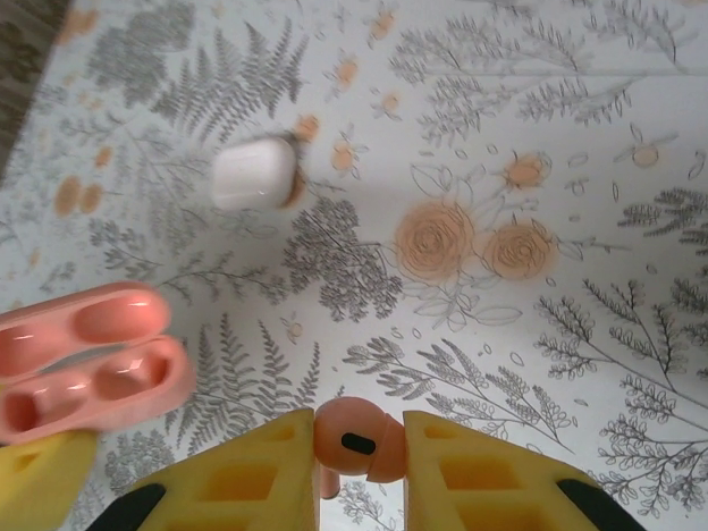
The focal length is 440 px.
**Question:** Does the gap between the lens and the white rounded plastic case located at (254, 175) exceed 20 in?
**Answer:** no

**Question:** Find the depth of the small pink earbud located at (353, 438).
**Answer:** About 3 in from the camera.

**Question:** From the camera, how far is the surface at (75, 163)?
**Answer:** Approximately 16 in.

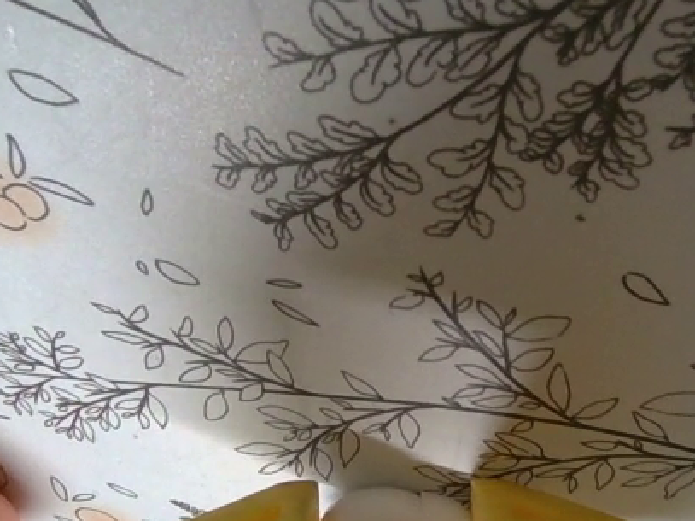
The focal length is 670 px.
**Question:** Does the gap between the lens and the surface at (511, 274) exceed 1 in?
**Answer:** yes

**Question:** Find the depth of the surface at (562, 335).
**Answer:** About 3 in from the camera.

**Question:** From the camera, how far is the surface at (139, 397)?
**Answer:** Approximately 4 in.

